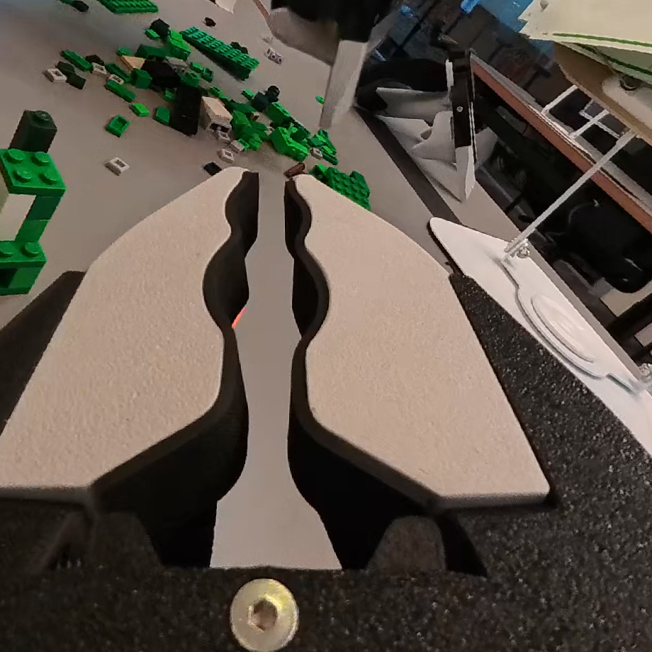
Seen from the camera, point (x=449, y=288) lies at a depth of 9 cm.
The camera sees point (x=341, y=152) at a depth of 46 cm.
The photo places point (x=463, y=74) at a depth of 54 cm.
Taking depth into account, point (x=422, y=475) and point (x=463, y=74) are 55 cm apart.
